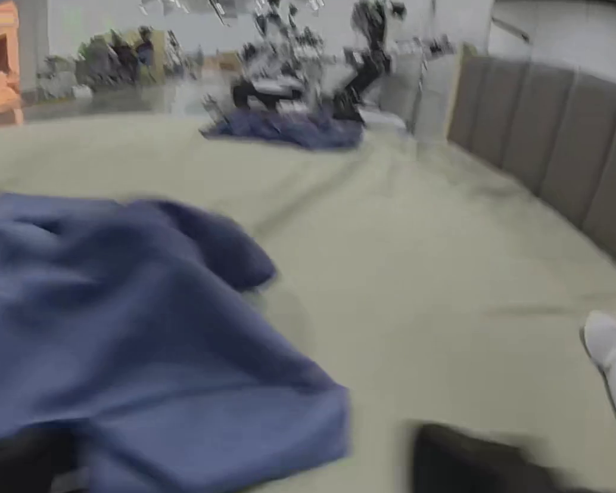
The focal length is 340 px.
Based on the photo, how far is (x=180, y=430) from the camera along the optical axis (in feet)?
0.446

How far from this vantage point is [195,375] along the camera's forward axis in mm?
161

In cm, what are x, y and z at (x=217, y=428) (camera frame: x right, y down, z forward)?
(-4.1, 8.8, 14.3)

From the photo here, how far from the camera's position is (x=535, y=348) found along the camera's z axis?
259 millimetres

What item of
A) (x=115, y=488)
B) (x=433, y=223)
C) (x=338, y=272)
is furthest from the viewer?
(x=433, y=223)

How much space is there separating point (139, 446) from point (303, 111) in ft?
11.558

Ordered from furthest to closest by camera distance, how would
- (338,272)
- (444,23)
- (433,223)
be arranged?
(444,23)
(433,223)
(338,272)

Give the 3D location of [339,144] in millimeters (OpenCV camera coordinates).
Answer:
(74, -222, 728)

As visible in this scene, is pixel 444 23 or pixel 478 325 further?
pixel 444 23

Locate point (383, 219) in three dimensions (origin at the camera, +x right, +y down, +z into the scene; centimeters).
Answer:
(9.5, -3.5, 42.4)

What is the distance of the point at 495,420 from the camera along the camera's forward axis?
188mm

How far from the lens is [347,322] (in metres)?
0.246

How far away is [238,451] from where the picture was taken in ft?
0.441

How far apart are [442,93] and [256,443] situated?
3348mm

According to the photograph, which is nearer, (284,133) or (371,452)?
(371,452)

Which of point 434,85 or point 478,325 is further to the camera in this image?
point 434,85

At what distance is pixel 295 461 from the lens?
0.465ft

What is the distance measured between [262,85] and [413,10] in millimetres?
1969

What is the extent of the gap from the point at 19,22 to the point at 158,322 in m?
8.304

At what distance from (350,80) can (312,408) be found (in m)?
2.743

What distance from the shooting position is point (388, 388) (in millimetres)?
199

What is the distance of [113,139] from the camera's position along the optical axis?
0.594 metres

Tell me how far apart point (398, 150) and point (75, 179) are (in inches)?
27.41
